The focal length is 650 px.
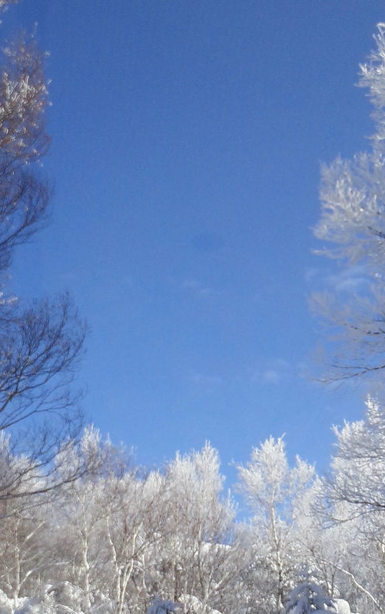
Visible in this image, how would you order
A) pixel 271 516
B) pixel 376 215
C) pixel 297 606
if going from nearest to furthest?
pixel 376 215
pixel 297 606
pixel 271 516

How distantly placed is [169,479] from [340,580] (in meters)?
8.17

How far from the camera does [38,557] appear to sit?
22595 mm

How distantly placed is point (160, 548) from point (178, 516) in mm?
1367

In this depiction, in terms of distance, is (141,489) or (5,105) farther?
(141,489)

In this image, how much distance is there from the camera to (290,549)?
24555mm

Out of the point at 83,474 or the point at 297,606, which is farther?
the point at 297,606

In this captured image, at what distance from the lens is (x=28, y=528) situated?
68.7ft

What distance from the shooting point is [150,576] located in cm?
2478

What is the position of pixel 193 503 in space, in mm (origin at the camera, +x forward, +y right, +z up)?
(25387, 38, -7864)

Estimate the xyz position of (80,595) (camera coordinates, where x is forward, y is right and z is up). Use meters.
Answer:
(22.60, -3.98, -10.26)

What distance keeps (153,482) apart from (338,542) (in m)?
7.67

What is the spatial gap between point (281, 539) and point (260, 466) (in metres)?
2.83

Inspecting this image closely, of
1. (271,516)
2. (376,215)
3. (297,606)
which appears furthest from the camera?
(271,516)

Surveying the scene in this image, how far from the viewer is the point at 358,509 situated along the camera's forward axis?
722cm

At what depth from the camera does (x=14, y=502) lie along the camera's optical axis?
8.43 m

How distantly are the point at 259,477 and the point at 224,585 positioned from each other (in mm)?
4935

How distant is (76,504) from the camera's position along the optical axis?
21551 mm

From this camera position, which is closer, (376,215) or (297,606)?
(376,215)

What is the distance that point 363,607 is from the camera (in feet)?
85.5

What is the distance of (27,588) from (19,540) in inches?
204

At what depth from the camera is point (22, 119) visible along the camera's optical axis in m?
8.19

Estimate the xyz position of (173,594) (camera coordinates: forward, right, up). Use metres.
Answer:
(24.70, -0.75, -11.24)
